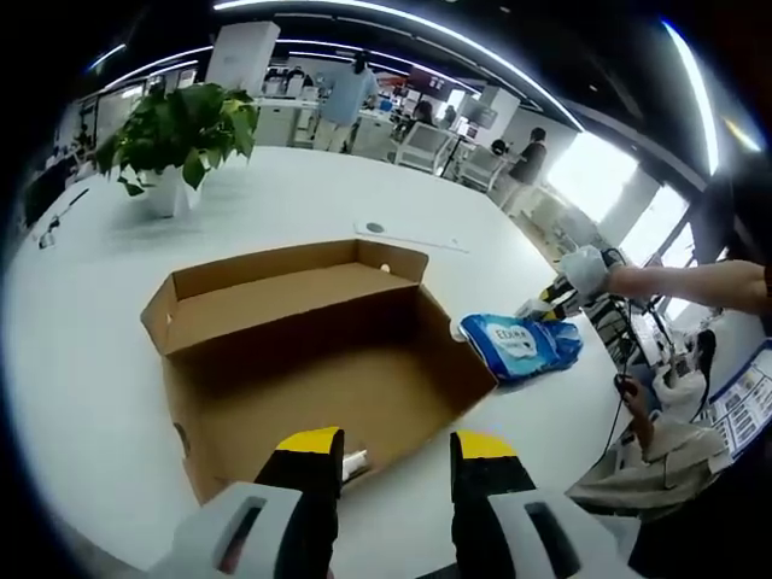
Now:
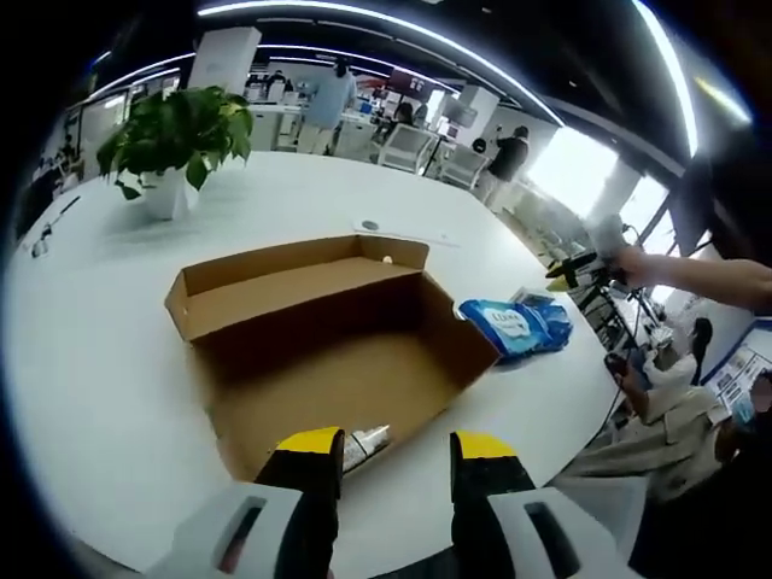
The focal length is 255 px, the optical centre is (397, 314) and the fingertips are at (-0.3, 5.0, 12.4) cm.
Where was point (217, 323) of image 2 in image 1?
[198, 337]
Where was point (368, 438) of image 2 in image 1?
[345, 461]
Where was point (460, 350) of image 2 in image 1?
[456, 373]
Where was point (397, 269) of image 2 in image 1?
[393, 280]
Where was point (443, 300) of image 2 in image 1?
[439, 318]
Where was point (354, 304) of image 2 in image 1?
[345, 317]
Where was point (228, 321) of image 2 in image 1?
[206, 335]
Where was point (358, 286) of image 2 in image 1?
[350, 299]
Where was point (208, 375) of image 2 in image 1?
[184, 389]
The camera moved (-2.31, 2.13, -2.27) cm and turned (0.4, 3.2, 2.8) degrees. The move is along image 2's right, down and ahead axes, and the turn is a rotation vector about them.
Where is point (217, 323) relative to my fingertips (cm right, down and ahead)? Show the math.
Match in image 1: (198, 337)
Lens distortion: too large to triangulate
Depth by eye ≈ 18.5 cm
Right of the camera ≈ -16.0 cm
Down from the camera ≈ 0.9 cm
From the fingertips = (right, down, depth) - fingertips = (-16.0, 0.9, 18.5) - (-0.3, 5.0, 12.4) = (-15.7, -4.1, 6.1) cm
Between the fingers? no
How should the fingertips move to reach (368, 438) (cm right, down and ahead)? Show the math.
Match in image 1: (345, 461)
Lens distortion: too large to triangulate
Depth by eye ≈ 22.3 cm
Right of the camera ≈ -2.8 cm
Down from the camera ≈ 11.9 cm
From the fingertips = (right, down, depth) - fingertips = (-2.8, 11.9, 22.3) - (-0.3, 5.0, 12.4) = (-2.5, 6.9, 9.9) cm
Between the fingers? no
